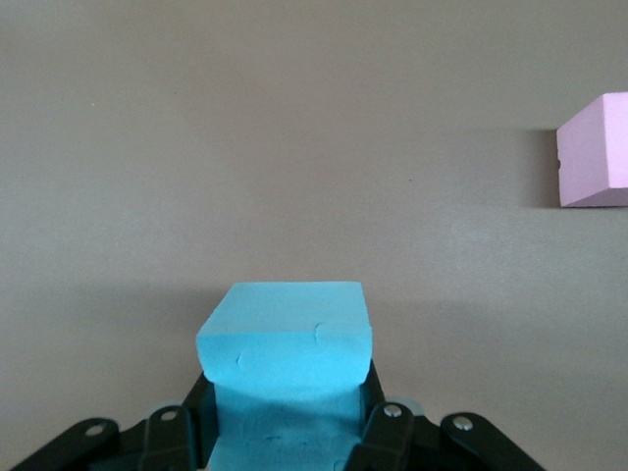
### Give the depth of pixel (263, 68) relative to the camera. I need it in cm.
Roughly 32.3cm.

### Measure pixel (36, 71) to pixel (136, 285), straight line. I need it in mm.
Around 226mm.

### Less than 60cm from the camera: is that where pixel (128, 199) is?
Yes

